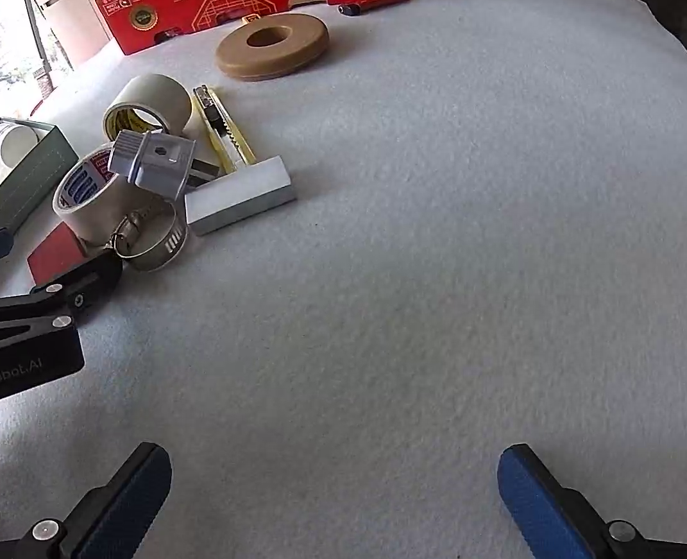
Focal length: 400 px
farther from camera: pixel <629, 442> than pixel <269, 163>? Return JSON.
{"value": false}

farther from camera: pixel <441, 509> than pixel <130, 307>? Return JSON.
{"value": false}

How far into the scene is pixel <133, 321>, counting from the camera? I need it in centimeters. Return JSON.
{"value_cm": 15.4}

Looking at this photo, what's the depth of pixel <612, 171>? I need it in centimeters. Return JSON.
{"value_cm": 16.8}

